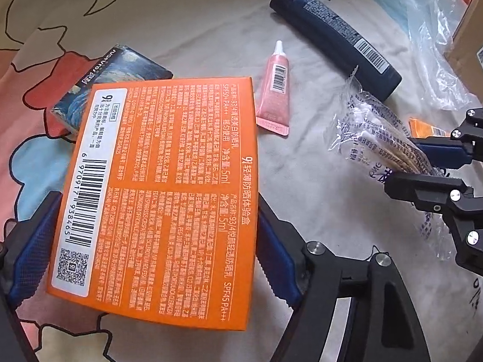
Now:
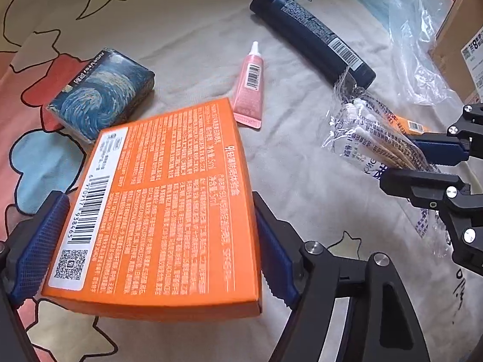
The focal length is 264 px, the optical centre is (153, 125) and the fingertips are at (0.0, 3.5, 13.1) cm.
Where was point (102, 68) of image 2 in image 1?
[113, 67]
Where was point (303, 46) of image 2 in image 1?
[327, 47]
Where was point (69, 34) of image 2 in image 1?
[76, 31]
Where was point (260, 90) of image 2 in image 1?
[287, 94]
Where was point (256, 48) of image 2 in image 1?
[281, 48]
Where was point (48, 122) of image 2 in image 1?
[52, 127]
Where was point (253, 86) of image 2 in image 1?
[280, 88]
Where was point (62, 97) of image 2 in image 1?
[69, 99]
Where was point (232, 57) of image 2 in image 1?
[254, 57]
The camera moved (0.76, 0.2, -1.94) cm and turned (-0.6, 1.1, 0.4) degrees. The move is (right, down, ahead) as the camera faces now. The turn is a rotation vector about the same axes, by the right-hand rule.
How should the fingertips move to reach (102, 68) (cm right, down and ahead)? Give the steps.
Match in image 1: (113, 67)
Lens distortion: small
With the camera's turn undone = (113, 67) rotated by (0.6, -1.1, -0.4) degrees = (107, 64)
Shift in x = 107 - 102 = 5 px, too small to triangulate
Depth by eye: about 17.7 cm
Right of the camera: about -3.6 cm
Down from the camera: about -3.9 cm
Offset = (right, down, depth) - fingertips = (-3.6, -3.9, 17.7) - (0.0, 3.5, 13.1) = (-3.6, -7.4, 4.6) cm
Would closing now pinch that exact spot? no
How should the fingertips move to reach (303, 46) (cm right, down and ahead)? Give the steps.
Match in image 1: (327, 47)
Lens distortion: too large to triangulate
Depth by eye: about 19.6 cm
Right of the camera: about 13.1 cm
Down from the camera: about -6.9 cm
Offset = (right, down, depth) - fingertips = (13.1, -6.9, 19.6) - (0.0, 3.5, 13.1) = (13.1, -10.4, 6.5) cm
Would closing now pinch that exact spot? no
